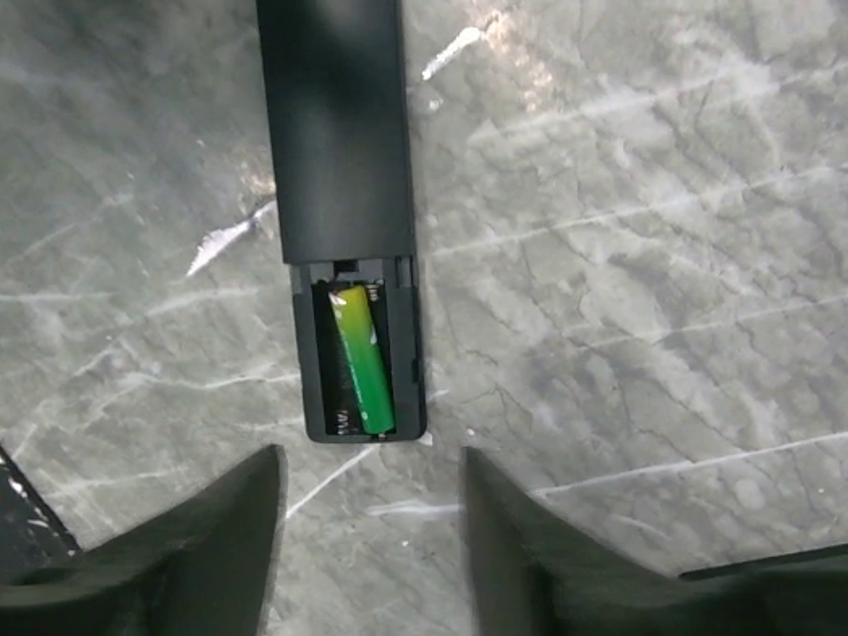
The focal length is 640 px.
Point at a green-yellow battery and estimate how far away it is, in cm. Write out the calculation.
Pixel: (350, 303)
Endpoints: (346, 288), (382, 433)
Apparent span = √((382 - 346)² + (433 - 288)²) = 149 px
Actual span ≈ 4.4 cm
Depth = focal length · actual span / apparent span = 640 · 4.4 / 149 = 18.9 cm
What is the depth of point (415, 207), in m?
0.185
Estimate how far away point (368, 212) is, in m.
0.176
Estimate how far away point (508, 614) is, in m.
0.085
